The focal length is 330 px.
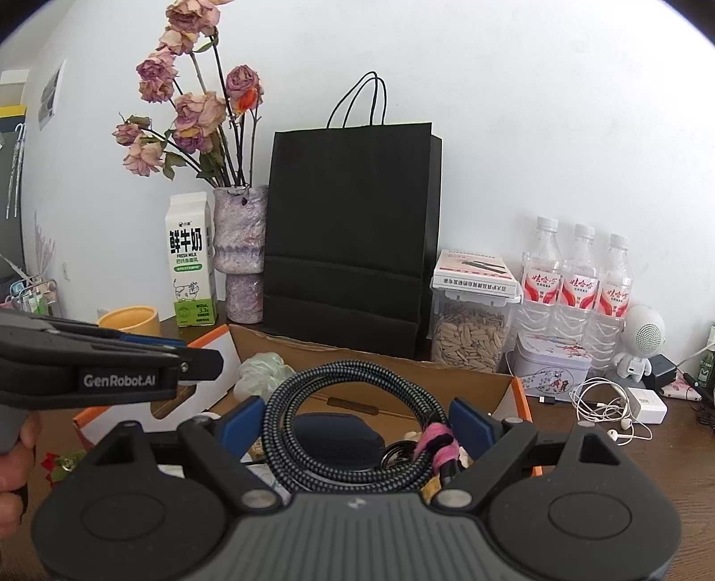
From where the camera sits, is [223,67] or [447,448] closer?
[447,448]

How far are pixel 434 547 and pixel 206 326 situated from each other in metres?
0.582

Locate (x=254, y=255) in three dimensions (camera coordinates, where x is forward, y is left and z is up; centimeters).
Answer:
(51.8, 16.9, 10.9)

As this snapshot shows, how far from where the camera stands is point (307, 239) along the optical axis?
474 millimetres

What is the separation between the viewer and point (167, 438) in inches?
3.12

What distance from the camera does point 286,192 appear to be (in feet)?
1.521

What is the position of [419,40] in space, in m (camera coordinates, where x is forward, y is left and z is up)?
(0.401, -0.102, 0.473)

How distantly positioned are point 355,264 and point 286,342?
6.25 inches

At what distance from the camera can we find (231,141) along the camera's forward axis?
20.20 inches

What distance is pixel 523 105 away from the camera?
0.386 m

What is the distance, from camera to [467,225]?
48.3 cm

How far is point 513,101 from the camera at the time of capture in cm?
38.9

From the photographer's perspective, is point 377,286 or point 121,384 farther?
point 377,286

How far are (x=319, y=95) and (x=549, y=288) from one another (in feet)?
1.640

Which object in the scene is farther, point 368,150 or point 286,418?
point 368,150

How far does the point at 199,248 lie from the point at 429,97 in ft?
1.479

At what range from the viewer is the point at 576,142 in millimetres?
372
